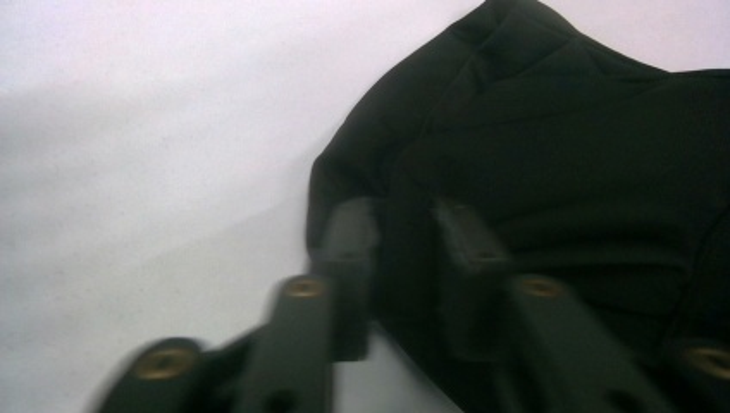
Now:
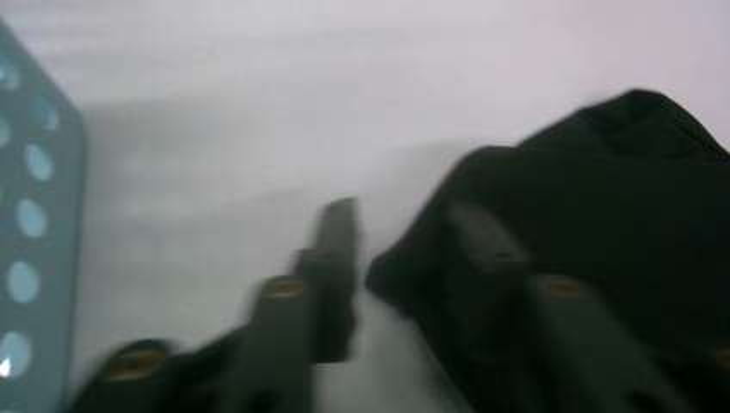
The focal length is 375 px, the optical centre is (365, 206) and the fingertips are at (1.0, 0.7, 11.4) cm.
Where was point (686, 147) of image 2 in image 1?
[551, 40]
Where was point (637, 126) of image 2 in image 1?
[501, 27]
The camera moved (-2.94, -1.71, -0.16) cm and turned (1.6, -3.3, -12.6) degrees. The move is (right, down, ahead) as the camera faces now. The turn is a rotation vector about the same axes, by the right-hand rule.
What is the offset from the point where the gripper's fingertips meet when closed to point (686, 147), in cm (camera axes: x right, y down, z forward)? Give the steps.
Same point in image 1: (551, 40)
Lens distortion: small
Without the rotation = (551, 40) rotated by (-1.6, 3.3, 12.6) degrees = (608, 95)
Disparity in x = 608 − 686 = -78 px
Pixels from centre = 608 − 365 = 243 px
Depth = (focal length × move right − pixels from centre × move ahead) ÷ disparity = (375 × (-2.94) − 243 × (-0.16)) ÷ (-78) = (-1102.5 − (-38.88)) ÷ (-78) = -1063.62 ÷ (-78) = 13.6 cm
Right of the camera ≈ 11.8 cm
Down from the camera ≈ -2.2 cm
Offset = (right, down, depth) − fingertips = (11.8, -2.2, 13.6) − (1.0, 0.7, 11.4) = (10.8, -2.9, 2.2) cm
Would closing now pinch that exact spot? no
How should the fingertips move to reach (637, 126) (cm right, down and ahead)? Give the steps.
Same point in image 1: (501, 27)
Lens distortion: small
Without the rotation = (501, 27) rotated by (-1.6, 3.3, 12.6) degrees = (560, 72)
Disparity in x = 560 − 637 = -77 px
Pixels from centre = 560 − 365 = 195 px
Depth = (focal length × move right − pixels from centre × move ahead) ÷ disparity = (375 × (-2.94) − 195 × (-0.16)) ÷ (-77) = (-1102.5 − (-31.2)) ÷ (-77) = -1071.3 ÷ (-77) = 13.9 cm
Right of the camera = (x − centre x) × depth ÷ focal length = (637 − 365) × 13.9 ÷ 375 = 10.1 cm
Down from the camera = (y − centre y) × depth ÷ focal length = (126 − 206) × 13.9 ÷ 375 = -3.0 cm
Offset = (right, down, depth) − fingertips = (10.1, -3.0, 13.9) − (1.0, 0.7, 11.4) = (9.1, -3.7, 2.5) cm
Would closing now pinch that exact spot? no
